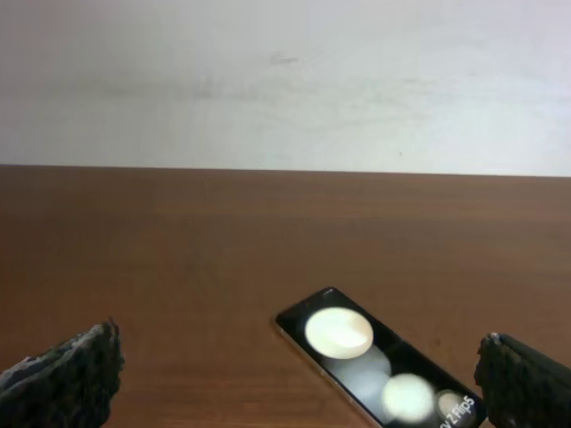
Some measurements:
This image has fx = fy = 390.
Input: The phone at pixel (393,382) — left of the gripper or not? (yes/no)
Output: No
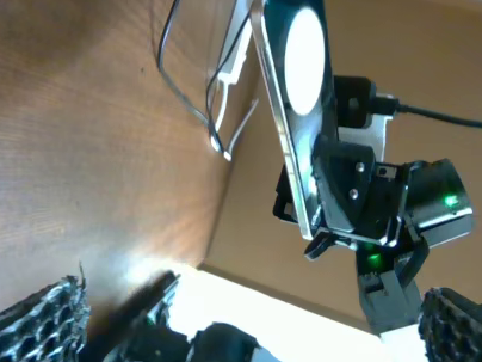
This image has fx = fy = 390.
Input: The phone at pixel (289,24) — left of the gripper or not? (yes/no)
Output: No
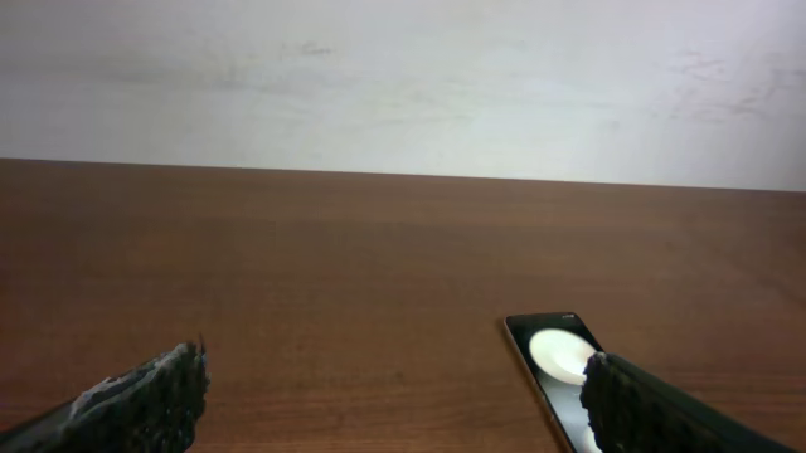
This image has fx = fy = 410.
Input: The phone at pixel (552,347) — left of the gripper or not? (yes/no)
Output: No
